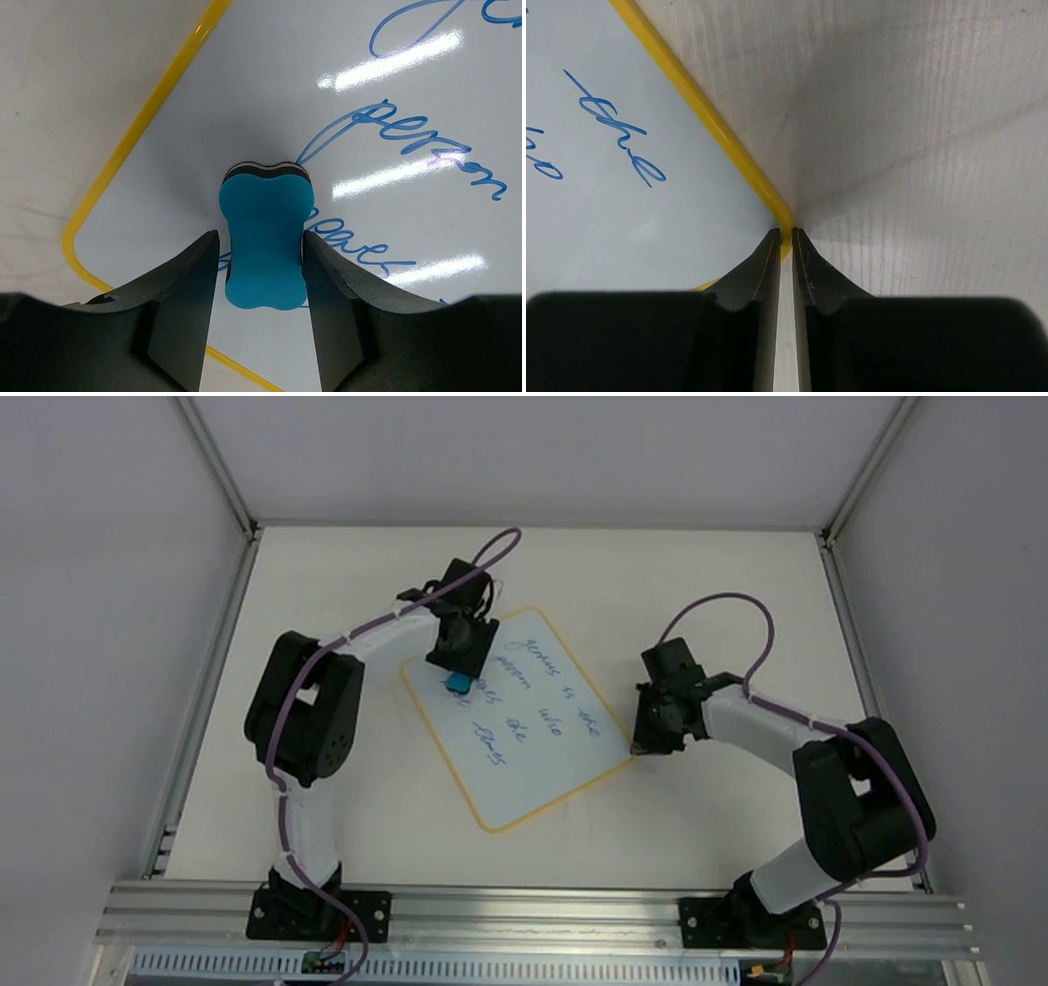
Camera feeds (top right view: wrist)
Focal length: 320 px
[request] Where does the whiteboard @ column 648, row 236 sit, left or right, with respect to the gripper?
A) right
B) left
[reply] B
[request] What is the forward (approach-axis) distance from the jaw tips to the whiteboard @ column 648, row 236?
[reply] 1.4 centimetres
